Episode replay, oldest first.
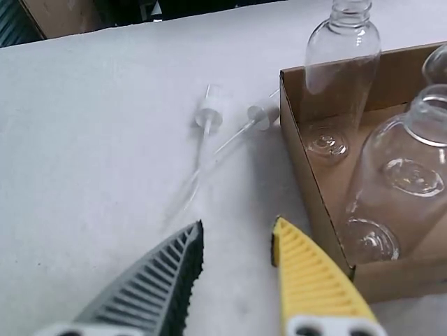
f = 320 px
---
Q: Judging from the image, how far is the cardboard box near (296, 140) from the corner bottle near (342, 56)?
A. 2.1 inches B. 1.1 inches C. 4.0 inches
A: A
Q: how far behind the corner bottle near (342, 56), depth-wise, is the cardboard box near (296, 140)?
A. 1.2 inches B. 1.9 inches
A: A
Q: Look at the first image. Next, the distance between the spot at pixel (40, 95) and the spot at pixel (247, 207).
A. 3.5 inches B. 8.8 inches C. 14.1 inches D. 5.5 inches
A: B
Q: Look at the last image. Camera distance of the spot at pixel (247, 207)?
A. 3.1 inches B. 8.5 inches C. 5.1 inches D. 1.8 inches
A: B
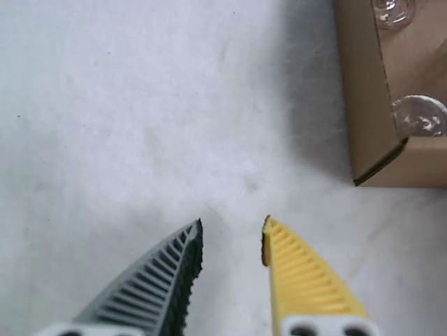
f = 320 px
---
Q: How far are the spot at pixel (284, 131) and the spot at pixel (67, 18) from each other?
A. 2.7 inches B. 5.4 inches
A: B
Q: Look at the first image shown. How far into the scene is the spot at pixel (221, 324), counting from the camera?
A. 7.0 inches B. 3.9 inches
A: A
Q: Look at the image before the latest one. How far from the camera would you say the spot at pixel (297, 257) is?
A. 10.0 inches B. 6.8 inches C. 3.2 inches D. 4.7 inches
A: D
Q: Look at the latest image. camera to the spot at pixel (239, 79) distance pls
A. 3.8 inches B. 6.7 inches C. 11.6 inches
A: B
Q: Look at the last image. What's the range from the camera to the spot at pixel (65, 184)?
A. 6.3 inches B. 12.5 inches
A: A
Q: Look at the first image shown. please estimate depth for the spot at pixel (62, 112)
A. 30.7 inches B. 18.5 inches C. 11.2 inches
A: C
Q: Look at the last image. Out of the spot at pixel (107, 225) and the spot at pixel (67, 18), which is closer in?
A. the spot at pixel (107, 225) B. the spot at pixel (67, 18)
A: A
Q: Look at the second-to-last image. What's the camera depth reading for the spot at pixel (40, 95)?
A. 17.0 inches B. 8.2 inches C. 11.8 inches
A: C
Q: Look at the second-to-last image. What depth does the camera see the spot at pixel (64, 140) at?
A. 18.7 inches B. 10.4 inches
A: B
